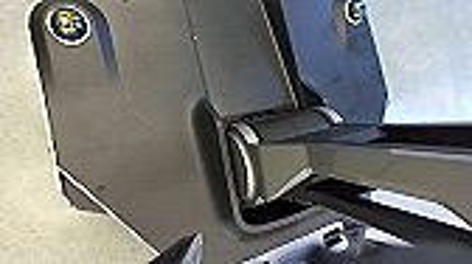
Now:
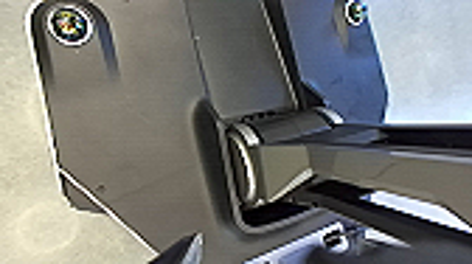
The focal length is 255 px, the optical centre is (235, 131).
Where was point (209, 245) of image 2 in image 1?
[209, 245]
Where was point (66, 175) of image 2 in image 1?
[66, 175]
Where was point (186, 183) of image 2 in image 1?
[186, 183]
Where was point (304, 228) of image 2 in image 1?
[303, 228]
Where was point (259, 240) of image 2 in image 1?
[257, 239]
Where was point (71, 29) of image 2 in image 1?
[71, 29]
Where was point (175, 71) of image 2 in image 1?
[175, 71]
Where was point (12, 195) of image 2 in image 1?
[13, 195]
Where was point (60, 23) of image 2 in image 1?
[60, 23]
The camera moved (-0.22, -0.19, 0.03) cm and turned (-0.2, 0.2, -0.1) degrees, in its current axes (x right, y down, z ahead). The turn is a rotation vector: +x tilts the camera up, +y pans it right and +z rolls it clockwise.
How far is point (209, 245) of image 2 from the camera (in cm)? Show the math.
Match in image 1: (209, 245)
Lens distortion: small
Corrected for the turn = (209, 245) rotated by (0.2, -0.2, 0.1) degrees = (208, 244)
Parallax in x = 208 − 209 = -1 px, too small to triangulate
Depth by eye ≈ 38.9 cm
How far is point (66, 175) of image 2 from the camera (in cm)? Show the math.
Match in image 1: (66, 175)
Lens distortion: small
Corrected for the turn = (66, 175) rotated by (0.2, -0.2, 0.1) degrees = (65, 174)
Parallax in x = 65 − 66 = -1 px, too small to triangulate
Depth by eye ≈ 34.5 cm
